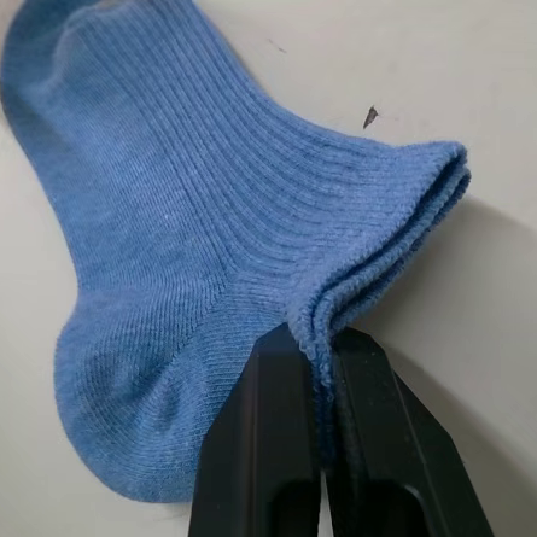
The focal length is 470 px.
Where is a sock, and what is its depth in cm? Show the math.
Location: (222, 217)
Edges: (65, 431), (252, 79)
Span in pixels = sqrt((252 - 65)**2 + (431 - 79)**2) = 399 px
True span ~ 10.0 cm
Depth = focal length * true span / span in pixels = 470 * 10.0 / 399 = 11.8 cm
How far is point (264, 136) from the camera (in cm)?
11.7
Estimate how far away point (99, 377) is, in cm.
11.3
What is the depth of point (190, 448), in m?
0.10
